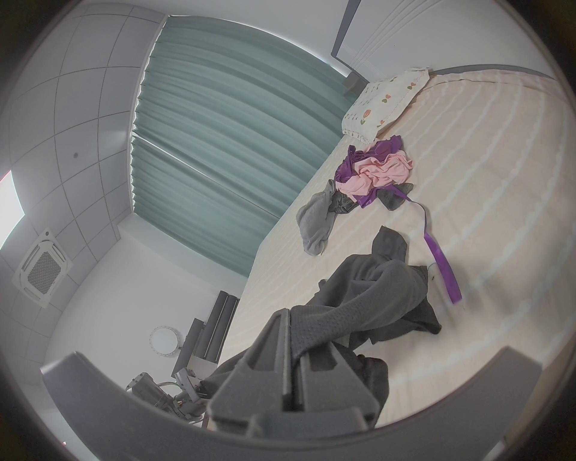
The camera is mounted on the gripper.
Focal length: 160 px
Please tell me the depth of the point at <335, 116> as seen from the camera. Use a full sentence. Answer: Seen from the camera, the point at <335, 116> lies at a depth of 1.2 m.
Which one is closer up, the point at <225, 272> or the point at <414, 131>? Use a full sentence. Answer: In the comparison between the point at <225, 272> and the point at <414, 131>, the closer to the camera is the point at <414, 131>.
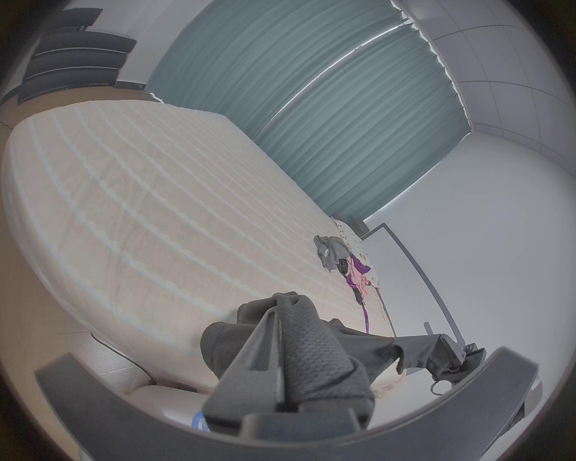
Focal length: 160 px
Please tell me the depth of the point at <334, 145> as seen from the camera. Use a full sentence. Answer: Seen from the camera, the point at <334, 145> lies at a depth of 1.5 m.
Which one is closer up, the point at <226, 219> or the point at <382, 331>? Use a full sentence. Answer: In the comparison between the point at <226, 219> and the point at <382, 331>, the closer to the camera is the point at <226, 219>.
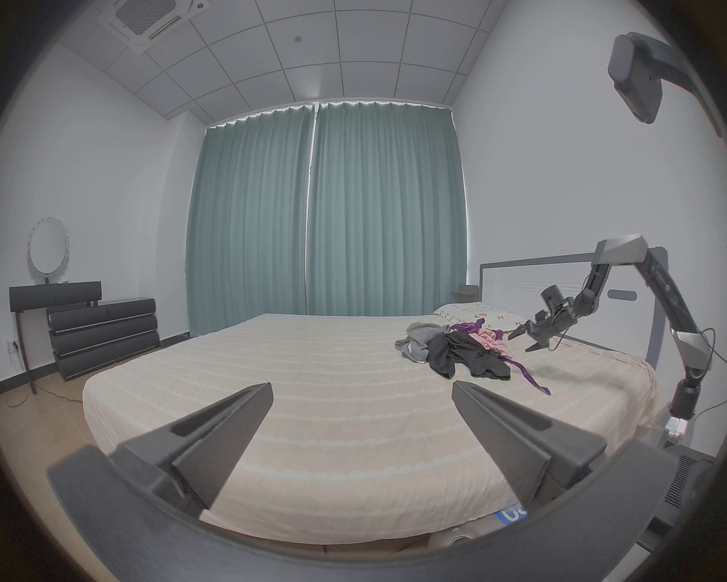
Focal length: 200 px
Please tell me the depth of the point at <376, 396> as seen from the camera. Use a full sentence. Answer: Seen from the camera, the point at <376, 396> lies at a depth of 0.5 m.
Which one is closer up, the point at <276, 148> or the point at <447, 446>? Use a full sentence. Answer: In the comparison between the point at <276, 148> and the point at <447, 446>, the closer to the camera is the point at <447, 446>.
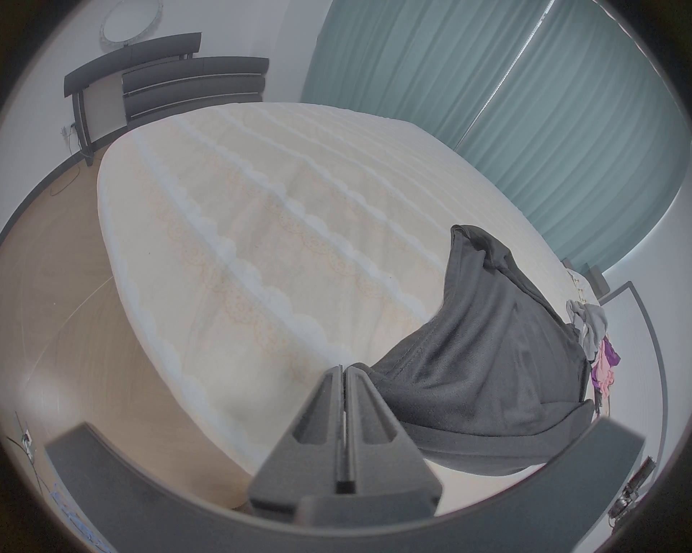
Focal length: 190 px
Which one is closer up, the point at <245, 360> or the point at <350, 238>? Use a full sentence. Answer: In the comparison between the point at <245, 360> and the point at <350, 238>, the closer to the camera is the point at <245, 360>.
